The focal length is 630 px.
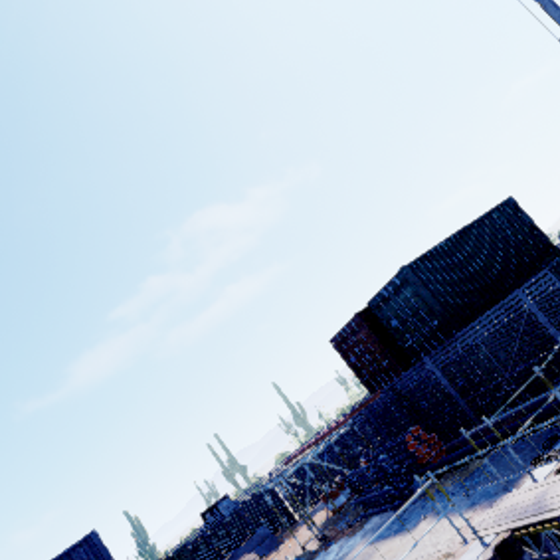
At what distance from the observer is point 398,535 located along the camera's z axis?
14408mm

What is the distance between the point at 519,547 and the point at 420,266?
10.5m

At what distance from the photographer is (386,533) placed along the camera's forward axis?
15.5 meters

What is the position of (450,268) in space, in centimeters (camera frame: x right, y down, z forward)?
(534, -35, 1946)

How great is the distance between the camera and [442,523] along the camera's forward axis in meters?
12.6

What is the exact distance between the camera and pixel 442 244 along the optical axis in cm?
1980

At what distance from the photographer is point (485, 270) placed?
1987 centimetres

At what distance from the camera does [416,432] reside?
18016 mm

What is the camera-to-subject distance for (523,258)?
2069 cm

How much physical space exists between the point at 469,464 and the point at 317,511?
51.8ft

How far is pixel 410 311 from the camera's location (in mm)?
19407

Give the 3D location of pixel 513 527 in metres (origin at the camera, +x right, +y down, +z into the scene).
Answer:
(3.68, 3.88, 9.76)

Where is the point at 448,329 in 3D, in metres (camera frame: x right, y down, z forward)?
(5.02, 1.48, 18.50)

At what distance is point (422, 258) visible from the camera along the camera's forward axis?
1925 centimetres

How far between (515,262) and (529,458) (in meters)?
9.49
